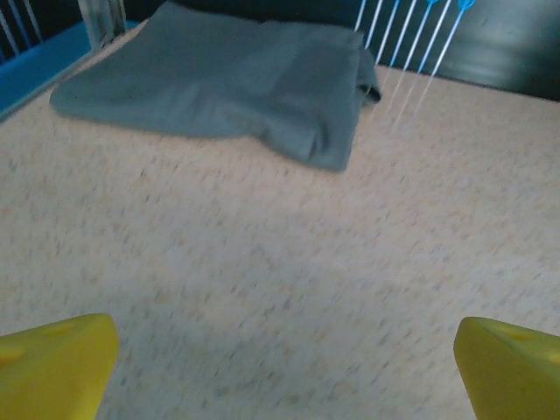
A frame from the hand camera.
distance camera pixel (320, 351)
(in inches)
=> 6.7 inches
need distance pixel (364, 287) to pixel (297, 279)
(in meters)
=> 0.040 meters
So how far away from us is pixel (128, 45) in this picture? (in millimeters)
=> 339 millimeters
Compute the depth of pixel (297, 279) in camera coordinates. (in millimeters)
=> 196 millimeters
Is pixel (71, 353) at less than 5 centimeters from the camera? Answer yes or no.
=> No
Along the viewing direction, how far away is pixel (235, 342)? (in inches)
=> 6.6 inches
